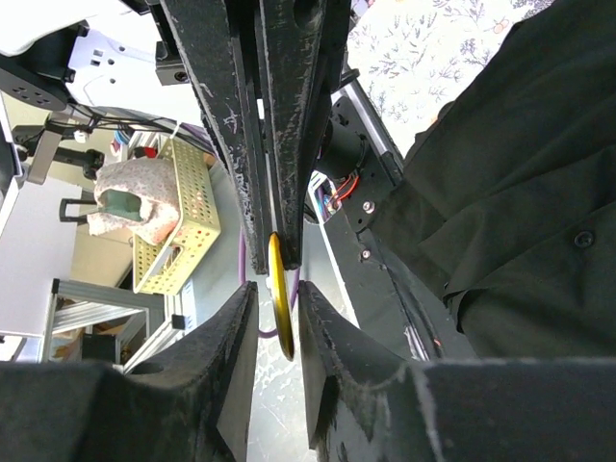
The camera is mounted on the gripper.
1. How far from the camera would you say the point at column 275, row 289 is? (in centimetres)
12.4 centimetres
2. Compute the depth of the shirt button seen at column 583, row 239 in camera coordinates. (in centimetres)
30.2 centimetres
3. Work out how far the gold brooch seen at column 282, row 307 is from the camera's viewpoint. (in centimetres)
12.4 centimetres
4. Guess how far the point at column 386, row 291 is from the lens. (in centimetres)
44.2 centimetres
5. In this picture, how far from the camera is the point at column 231, row 88? (in centimetres)
12.1 centimetres
6. The point at column 227, row 318 is how far from the camera? (in centimetres)
10.2 centimetres
7. From the camera, how far is the point at column 227, row 344? (in centimetres)
8.6 centimetres
8. Please tell me the depth of the point at column 218, row 167 as seen from the camera. (in centimetres)
83.3 centimetres
